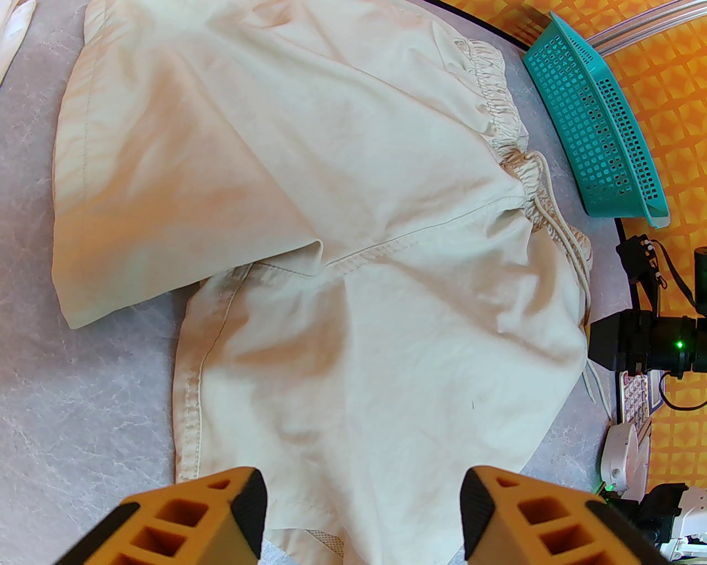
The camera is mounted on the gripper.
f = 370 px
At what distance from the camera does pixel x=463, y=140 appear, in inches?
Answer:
11.7 inches.
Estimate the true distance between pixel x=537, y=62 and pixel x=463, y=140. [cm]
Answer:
30.0 centimetres.
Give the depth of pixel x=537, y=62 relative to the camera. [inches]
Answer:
16.3 inches.
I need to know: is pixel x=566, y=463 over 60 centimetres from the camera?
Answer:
No.
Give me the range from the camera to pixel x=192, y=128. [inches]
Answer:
7.4 inches.
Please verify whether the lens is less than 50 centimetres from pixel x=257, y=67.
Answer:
Yes.
